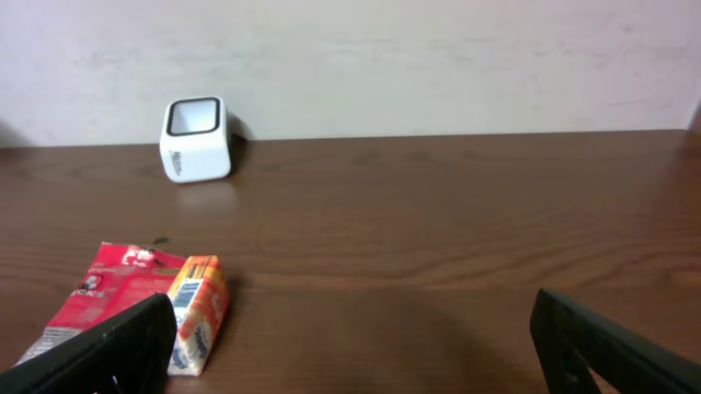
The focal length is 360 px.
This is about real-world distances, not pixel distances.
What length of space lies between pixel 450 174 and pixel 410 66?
18.3 cm

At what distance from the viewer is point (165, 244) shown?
1.249ft

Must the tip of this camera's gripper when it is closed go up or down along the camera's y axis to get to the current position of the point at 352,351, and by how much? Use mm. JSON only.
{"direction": "down", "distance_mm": 81}

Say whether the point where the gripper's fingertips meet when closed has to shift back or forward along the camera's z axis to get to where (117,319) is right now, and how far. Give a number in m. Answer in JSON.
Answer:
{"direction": "back", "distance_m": 0.019}

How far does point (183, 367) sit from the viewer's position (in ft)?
0.79

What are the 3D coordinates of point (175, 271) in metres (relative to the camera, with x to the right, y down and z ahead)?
(-0.140, 0.063, 0.289)

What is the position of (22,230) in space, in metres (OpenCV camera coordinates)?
(-0.385, 0.041, 0.417)

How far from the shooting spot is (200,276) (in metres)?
0.27

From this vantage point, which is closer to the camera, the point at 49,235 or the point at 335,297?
the point at 335,297

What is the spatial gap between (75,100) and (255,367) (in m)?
0.58

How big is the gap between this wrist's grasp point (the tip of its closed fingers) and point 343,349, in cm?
18.7

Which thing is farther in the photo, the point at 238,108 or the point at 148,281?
the point at 238,108

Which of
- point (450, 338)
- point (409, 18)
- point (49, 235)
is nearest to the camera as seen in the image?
point (450, 338)

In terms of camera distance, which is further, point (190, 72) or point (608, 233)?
point (190, 72)

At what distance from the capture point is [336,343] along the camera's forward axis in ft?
0.88

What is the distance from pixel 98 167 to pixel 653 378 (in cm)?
66.3

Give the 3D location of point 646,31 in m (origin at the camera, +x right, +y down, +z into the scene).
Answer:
(0.428, -0.235, 0.504)

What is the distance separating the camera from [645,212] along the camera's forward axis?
39.0cm

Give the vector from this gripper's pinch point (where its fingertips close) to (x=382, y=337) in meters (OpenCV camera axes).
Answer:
(0.027, 0.074, 0.176)

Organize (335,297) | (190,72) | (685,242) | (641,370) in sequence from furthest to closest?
(190,72)
(685,242)
(335,297)
(641,370)

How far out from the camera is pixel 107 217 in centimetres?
43.0

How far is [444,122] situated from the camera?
1.914ft

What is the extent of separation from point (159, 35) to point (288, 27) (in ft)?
0.64

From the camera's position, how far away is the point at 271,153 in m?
0.56

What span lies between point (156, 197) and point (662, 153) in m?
0.71

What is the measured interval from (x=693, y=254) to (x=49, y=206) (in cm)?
72.8

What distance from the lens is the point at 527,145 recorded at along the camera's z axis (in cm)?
54.9
